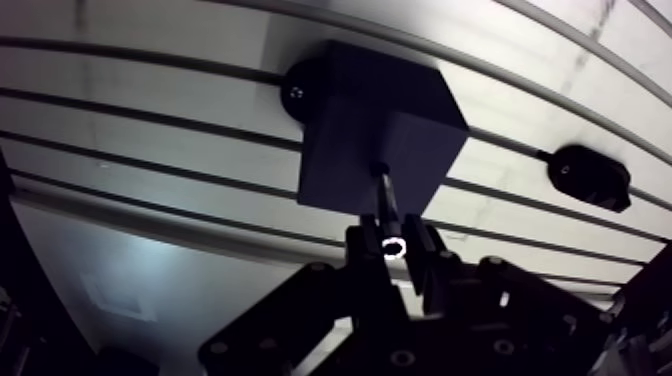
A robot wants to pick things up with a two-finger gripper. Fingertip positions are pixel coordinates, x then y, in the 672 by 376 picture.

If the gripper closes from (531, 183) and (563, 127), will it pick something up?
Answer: No

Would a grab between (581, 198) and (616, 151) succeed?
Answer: Yes

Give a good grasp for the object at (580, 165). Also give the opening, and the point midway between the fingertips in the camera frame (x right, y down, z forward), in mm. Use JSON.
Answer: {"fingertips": [[584, 204], [615, 144]], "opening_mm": 72, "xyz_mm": [245, -14, 273]}

